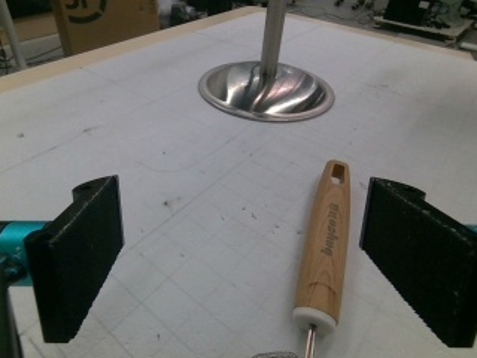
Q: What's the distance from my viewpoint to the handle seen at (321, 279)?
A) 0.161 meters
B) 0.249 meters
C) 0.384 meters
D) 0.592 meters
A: A) 0.161 meters
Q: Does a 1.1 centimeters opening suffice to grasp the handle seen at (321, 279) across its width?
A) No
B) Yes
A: A) No
